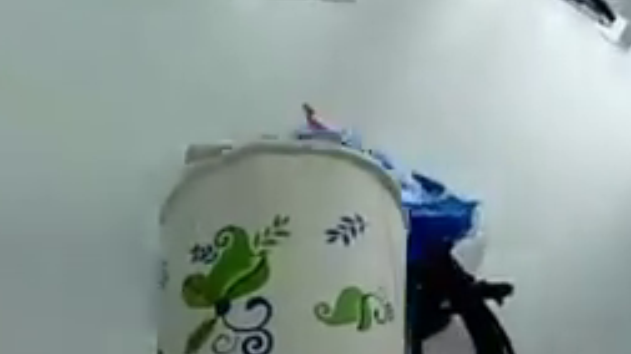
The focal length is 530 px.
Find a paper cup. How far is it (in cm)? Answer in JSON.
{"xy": [280, 332], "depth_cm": 9.6}
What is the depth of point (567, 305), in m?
0.329
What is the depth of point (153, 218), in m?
0.280
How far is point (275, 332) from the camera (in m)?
0.096
